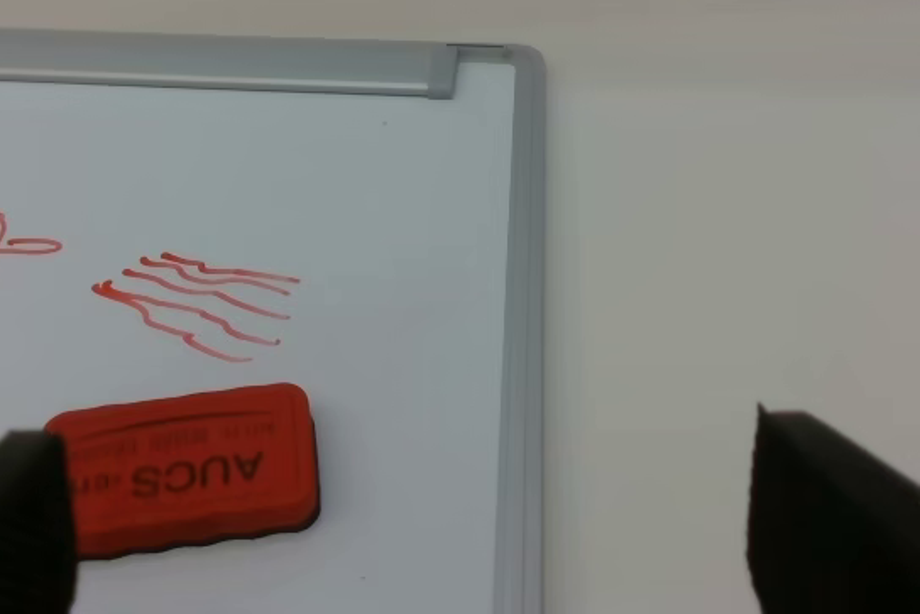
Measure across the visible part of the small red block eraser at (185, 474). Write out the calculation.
Real size ≈ 5.7 cm
Opposite edges: (175, 397), (196, 545)
Size in pixels = sqrt((196 - 175)^2 + (545 - 397)^2) = 149 px
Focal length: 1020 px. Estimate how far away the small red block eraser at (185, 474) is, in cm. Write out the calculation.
Distance from the camera = focal length * real size / size in pixels = 1020 * 5.7 / 149 = 39.0 cm
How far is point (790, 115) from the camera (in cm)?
55.9
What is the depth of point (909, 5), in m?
0.625
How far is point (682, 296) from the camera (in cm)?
47.2
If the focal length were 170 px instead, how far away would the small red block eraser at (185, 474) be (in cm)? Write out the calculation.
Distance from the camera = focal length * real size / size in pixels = 170 * 5.7 / 149 = 6.5 cm
